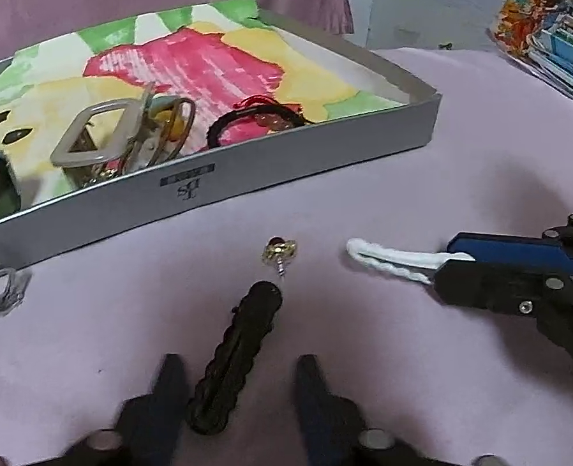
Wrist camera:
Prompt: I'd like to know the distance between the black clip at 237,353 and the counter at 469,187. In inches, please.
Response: ~6.8 in

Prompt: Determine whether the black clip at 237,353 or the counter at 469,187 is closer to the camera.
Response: The black clip, I think.

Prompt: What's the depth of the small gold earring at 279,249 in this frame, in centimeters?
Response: It's about 15.6 cm away.

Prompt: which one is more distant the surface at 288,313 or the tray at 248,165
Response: The farther one is the tray at 248,165.

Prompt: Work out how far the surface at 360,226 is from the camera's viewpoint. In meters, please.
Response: Close to 0.181 m.

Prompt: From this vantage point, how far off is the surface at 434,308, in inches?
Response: 6.0 in or so.

